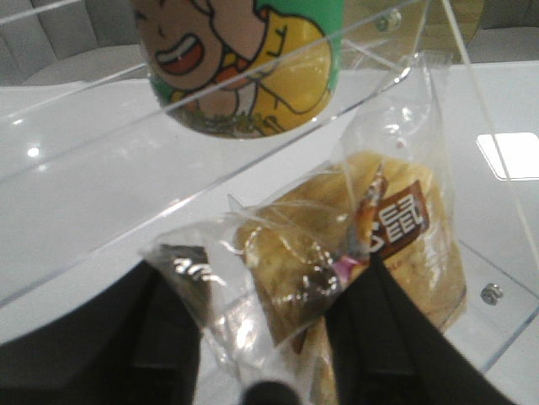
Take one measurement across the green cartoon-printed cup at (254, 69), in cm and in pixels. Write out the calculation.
Actual span ≈ 5.7 cm
Edges: (148, 69), (338, 69)
Span in pixels = 338 - 148 = 190 px
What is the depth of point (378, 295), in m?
0.093
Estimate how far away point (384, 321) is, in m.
0.085
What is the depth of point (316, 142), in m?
0.433
